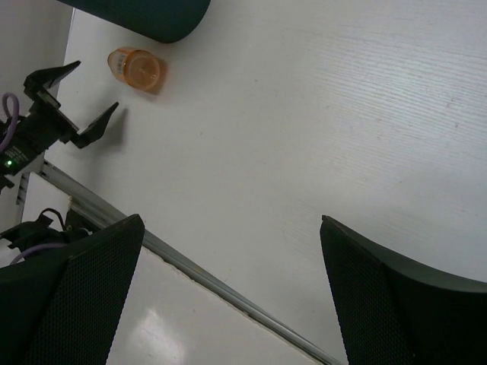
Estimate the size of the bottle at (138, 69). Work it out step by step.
Real size ≈ 10.0 cm
Edges: (107, 61), (160, 75)
Size in pixels = √((160 - 107)² + (75 - 61)²) = 55 px
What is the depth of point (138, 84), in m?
0.483
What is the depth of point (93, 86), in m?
0.631
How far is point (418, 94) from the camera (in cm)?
33.1
